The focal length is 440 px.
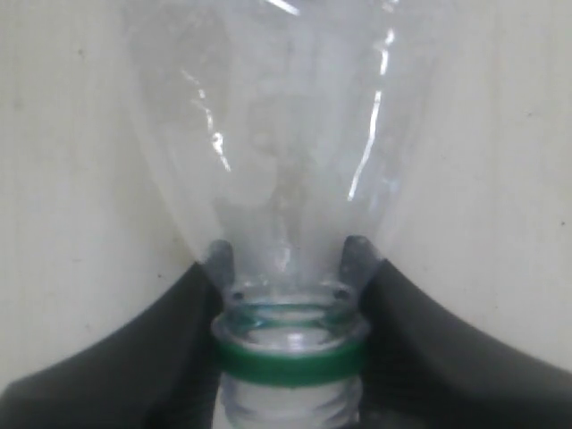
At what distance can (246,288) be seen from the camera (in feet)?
0.353

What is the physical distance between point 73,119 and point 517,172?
13.2 cm

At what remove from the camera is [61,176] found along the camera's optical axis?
0.440 feet

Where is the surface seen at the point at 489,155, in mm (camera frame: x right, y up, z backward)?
(59, 11, -128)

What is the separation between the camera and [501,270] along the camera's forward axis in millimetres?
130

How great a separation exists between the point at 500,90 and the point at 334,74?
48 mm

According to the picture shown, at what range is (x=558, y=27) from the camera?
12.6 cm

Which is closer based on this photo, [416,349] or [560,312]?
[416,349]

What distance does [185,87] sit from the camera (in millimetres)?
131

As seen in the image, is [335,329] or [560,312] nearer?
[335,329]

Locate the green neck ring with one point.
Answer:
(290, 362)

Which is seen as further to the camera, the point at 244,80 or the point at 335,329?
the point at 244,80

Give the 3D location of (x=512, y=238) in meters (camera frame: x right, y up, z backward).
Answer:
(0.066, -0.013, -0.129)

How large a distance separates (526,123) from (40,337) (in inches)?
6.23

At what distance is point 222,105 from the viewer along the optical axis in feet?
0.427

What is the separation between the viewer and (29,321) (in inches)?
5.38

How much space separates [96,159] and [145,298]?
1.75 inches

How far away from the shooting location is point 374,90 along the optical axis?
0.427 ft
